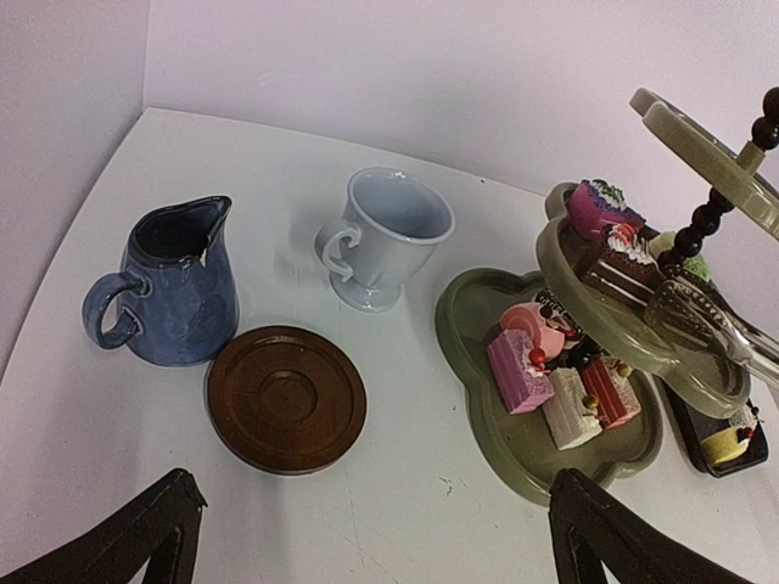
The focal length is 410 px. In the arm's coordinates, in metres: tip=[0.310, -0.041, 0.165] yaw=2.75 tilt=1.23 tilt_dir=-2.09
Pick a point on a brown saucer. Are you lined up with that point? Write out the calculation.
Brown saucer: at (287, 396)
Going straight down, the gripper lands at: (283, 556)
Gap right in the picture ≈ -0.008 m
Gap up in the picture ≈ 0.108 m
Picture right, in the arm's axes = (cos(yaw), sin(yaw)) = (cos(2.75), sin(2.75)) = (-0.924, 0.382)
Picture up, in the arm's axes = (-sin(yaw), cos(yaw)) = (-0.382, -0.924)
Move = gap right × picture right + gap up × picture up = -0.008 × (-0.924, 0.382) + 0.108 × (-0.382, -0.924) = (-0.034, -0.103) m
New position = tip + move = (0.310, -0.041) + (-0.034, -0.103) = (0.276, -0.144) m
Distance to move = √((-0.034)² + (-0.103)²) = 0.108 m
Lined up (within 0.02 m)? 0.108 ≥ 0.02, so no
